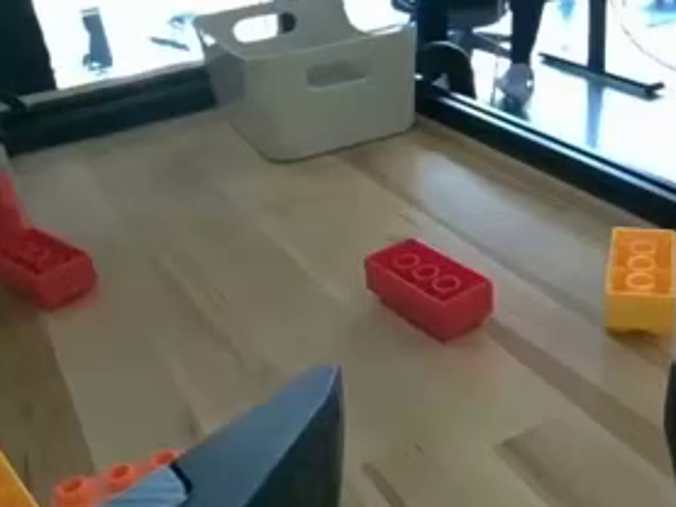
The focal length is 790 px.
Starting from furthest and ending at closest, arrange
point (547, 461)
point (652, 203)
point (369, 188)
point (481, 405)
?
1. point (369, 188)
2. point (652, 203)
3. point (481, 405)
4. point (547, 461)

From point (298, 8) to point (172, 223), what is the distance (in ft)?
1.01

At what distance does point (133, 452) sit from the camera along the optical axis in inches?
13.14

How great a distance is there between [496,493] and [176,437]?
0.14 meters

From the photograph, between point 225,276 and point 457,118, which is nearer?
point 225,276

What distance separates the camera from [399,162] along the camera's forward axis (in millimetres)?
568

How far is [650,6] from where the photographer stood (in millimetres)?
4214

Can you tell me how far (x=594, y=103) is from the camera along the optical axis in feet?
9.99

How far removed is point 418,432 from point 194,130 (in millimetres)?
430

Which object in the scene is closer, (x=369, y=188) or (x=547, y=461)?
(x=547, y=461)

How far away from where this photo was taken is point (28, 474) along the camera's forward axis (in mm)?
331

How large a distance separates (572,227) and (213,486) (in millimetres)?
409

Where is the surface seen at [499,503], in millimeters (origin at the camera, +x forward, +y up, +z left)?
(279, -90, -59)

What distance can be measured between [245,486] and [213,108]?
691 mm

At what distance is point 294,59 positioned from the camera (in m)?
0.56

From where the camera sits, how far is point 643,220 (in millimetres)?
450

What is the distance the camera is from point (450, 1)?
302.7cm

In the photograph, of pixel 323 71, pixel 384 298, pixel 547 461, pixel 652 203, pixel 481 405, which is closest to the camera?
pixel 547 461

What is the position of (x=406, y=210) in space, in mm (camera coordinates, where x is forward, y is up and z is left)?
(498, 27, -45)

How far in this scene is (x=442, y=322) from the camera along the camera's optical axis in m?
0.37

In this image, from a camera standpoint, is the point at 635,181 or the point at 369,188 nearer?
the point at 635,181

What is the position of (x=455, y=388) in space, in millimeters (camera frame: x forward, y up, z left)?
(340, -59, -52)

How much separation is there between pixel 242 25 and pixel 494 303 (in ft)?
1.48
